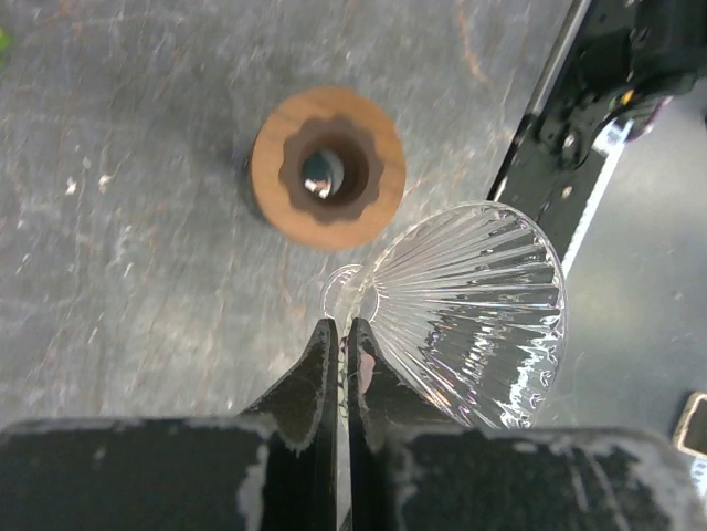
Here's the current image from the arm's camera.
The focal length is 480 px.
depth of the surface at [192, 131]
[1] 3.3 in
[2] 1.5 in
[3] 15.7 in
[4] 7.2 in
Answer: [3]
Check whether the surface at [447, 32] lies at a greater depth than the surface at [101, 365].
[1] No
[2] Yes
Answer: [2]
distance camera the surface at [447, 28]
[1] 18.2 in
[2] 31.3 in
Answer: [1]
